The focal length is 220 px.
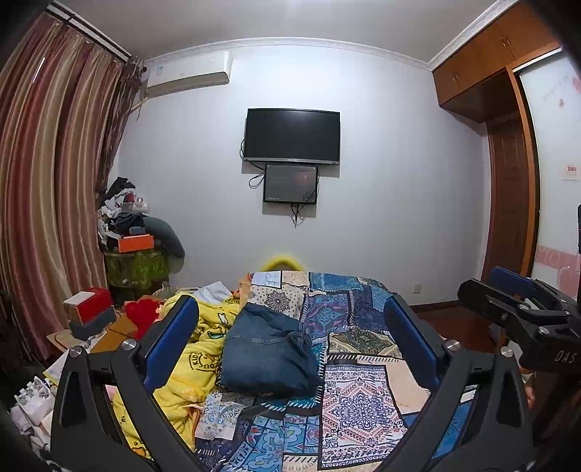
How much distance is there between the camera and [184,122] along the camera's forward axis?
160.9 cm

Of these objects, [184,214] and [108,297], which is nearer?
[108,297]

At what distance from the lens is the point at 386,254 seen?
5.822 feet

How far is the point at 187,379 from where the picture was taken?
1.393 feet

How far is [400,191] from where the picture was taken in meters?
1.69

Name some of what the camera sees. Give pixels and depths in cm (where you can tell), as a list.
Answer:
- patchwork bedspread (358, 396): 39.7 cm
- wardrobe (553, 212)
- TV (292, 136): 156.6 cm
- orange box (136, 242): 126.6 cm
- crumpled yellow fleece garment (196, 359): 49.4 cm
- red box (91, 303)

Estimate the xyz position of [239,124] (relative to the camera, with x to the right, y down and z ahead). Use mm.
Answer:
(-419, -898, 1619)

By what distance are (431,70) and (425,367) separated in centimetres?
268.6

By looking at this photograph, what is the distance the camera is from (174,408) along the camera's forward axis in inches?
13.38

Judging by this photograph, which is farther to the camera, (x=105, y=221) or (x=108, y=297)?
(x=105, y=221)

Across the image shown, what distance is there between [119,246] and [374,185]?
77.42 inches

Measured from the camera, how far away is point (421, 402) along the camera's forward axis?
341 millimetres

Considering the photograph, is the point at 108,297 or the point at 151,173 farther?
the point at 151,173

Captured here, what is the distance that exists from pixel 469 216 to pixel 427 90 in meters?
1.35

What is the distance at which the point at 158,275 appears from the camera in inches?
60.64

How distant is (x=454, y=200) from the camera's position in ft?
5.58

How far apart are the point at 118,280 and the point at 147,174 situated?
38.12 inches

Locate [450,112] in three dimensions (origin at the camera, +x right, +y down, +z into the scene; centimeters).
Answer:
(161.9, -124.7, 157.9)
